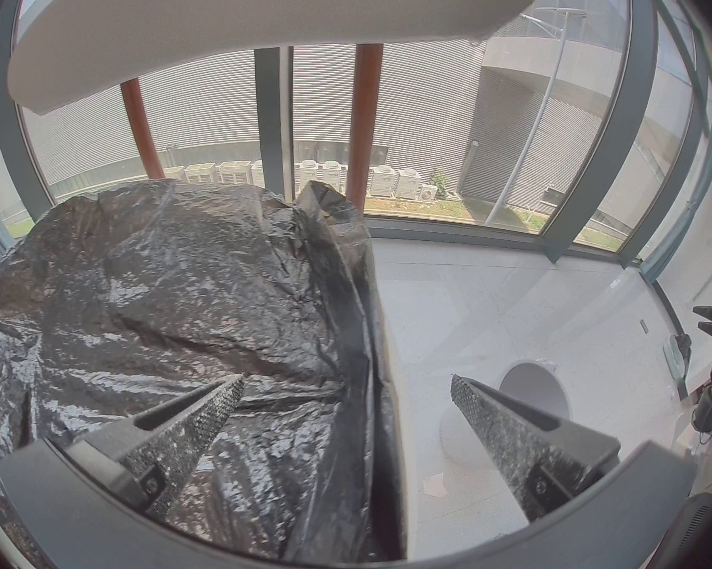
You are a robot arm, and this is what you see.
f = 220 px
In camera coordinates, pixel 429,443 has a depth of 46.2 centimeters.
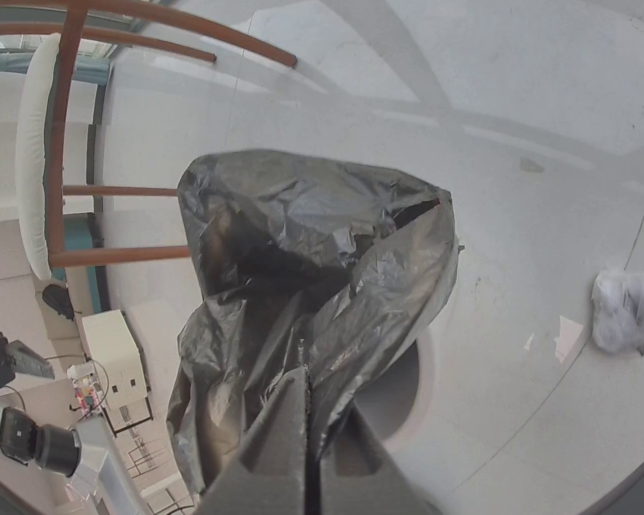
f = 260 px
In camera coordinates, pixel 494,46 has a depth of 24.0 centimeters.
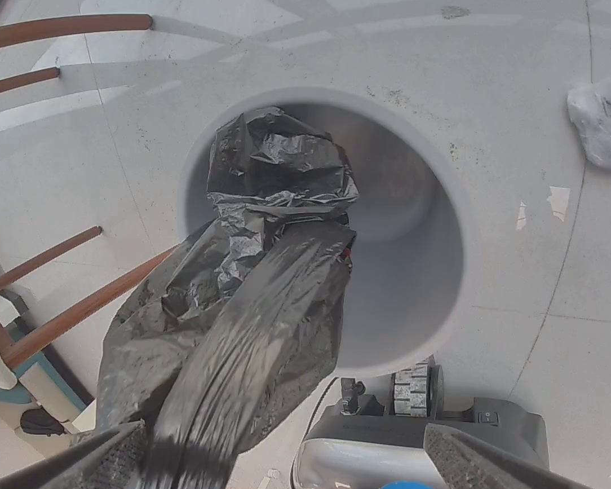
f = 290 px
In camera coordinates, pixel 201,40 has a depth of 38.5 centimeters.
